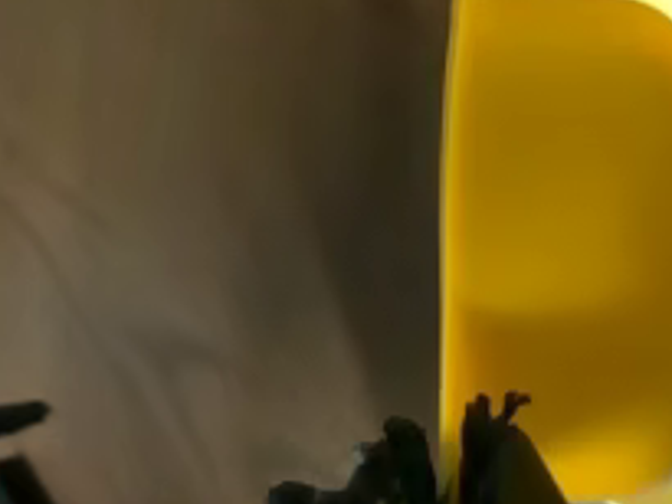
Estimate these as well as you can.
sensor-to-pixel (490, 472) distance (centimeters)	8.3
closer: pixel (152, 417) or pixel (388, 142)	pixel (388, 142)
pixel (217, 476) range from camera (centimeters)	51.2
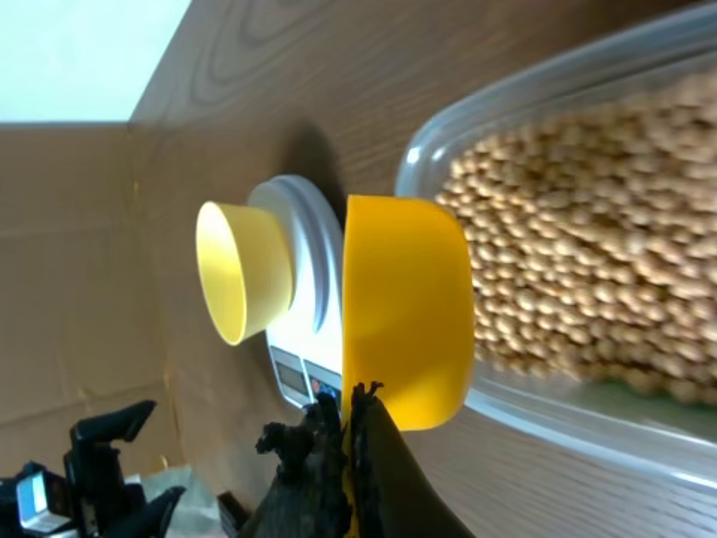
sensor-to-pixel (566, 344) distance (centimeters)	17.6
closer: pixel (463, 280) or pixel (162, 441)	pixel (463, 280)
pixel (375, 461) range from camera (centimeters)	6.9
